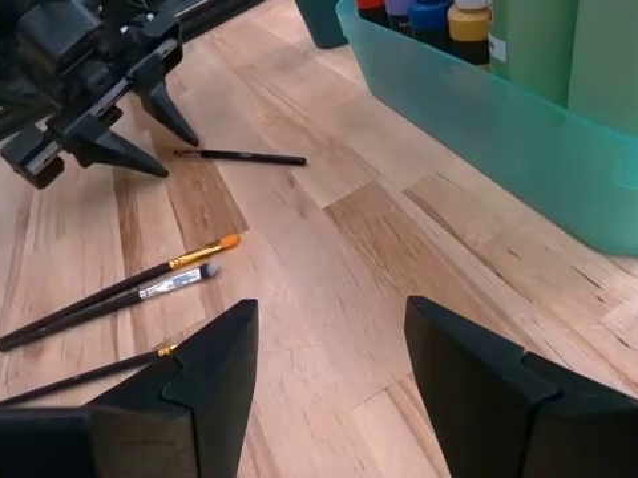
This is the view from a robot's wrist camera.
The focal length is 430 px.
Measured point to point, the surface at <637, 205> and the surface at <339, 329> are thirteen centimetres apart.
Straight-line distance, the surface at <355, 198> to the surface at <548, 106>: twelve centimetres.
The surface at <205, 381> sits six centimetres from the camera.
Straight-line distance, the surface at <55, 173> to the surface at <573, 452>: thirty-nine centimetres.
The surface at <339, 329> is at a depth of twenty centimetres.
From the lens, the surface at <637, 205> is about sixteen centimetres away.
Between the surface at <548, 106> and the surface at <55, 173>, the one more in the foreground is the surface at <548, 106>.
